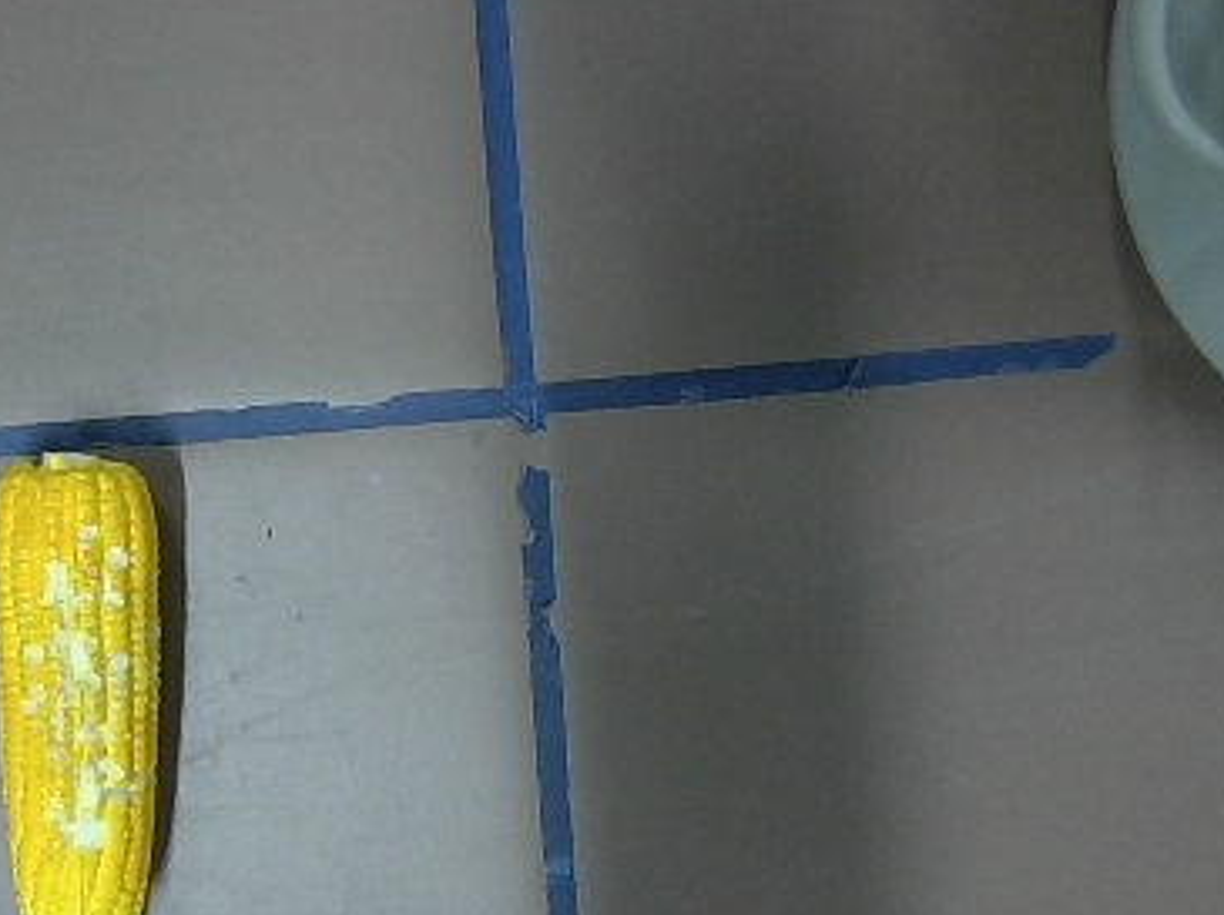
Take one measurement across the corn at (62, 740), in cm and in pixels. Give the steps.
Actual size ≈ 4.6 cm
Endpoints: (1, 740), (155, 740)
Apparent size = 155 - 1 = 154 px
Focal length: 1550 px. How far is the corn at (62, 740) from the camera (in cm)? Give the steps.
Distance from the camera = focal length × actual size / apparent size = 1550 × 4.6 / 154 = 46.3 cm
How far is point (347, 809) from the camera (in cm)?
51.4
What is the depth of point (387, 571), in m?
0.50
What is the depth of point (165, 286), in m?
0.49
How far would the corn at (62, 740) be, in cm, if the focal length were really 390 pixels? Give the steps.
Distance from the camera = focal length × actual size / apparent size = 390 × 4.6 / 154 = 11.6 cm
